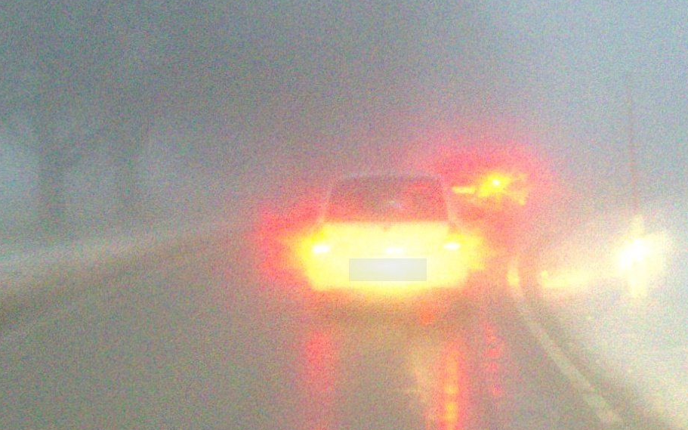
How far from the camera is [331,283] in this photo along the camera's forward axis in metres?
24.0

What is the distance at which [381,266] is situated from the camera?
78.5 feet

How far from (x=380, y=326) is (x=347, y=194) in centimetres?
128

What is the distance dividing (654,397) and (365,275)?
24.4 ft

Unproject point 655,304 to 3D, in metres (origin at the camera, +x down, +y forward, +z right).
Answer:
(0.82, 23.70, 2.86)

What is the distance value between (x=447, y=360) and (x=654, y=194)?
246 centimetres

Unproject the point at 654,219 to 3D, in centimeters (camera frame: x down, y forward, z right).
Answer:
(4, 2393, 288)

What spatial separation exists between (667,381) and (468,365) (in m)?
6.53

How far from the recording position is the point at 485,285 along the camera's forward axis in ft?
78.7

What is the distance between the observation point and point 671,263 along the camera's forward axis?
2389 centimetres

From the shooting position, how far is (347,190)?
79.4ft

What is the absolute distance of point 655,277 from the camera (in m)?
23.9

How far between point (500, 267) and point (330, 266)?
1578mm

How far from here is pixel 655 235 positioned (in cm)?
2392

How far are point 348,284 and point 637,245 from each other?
2.71m

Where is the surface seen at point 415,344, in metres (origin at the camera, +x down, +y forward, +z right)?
(1.18, 23.85, 0.66)

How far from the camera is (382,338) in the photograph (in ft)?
78.4

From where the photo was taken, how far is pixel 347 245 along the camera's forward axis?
24010 millimetres
